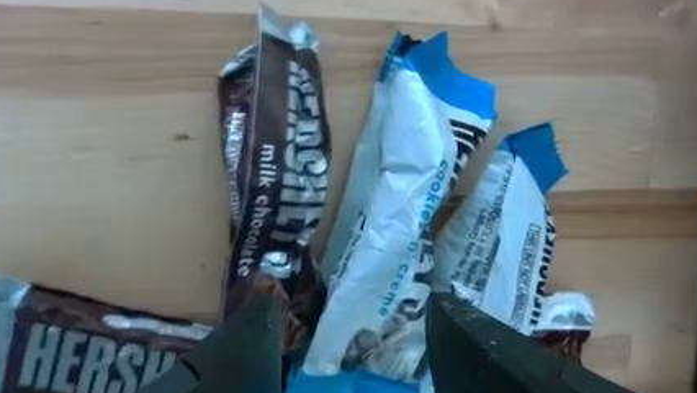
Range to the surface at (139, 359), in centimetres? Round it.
roughly 11 centimetres
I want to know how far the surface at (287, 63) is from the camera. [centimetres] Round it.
roughly 12 centimetres
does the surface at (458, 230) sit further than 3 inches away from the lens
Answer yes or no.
yes
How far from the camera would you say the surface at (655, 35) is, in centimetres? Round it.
roughly 16 centimetres
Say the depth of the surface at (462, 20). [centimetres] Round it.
roughly 14 centimetres
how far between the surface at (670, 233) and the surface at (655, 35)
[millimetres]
roughly 57 millimetres
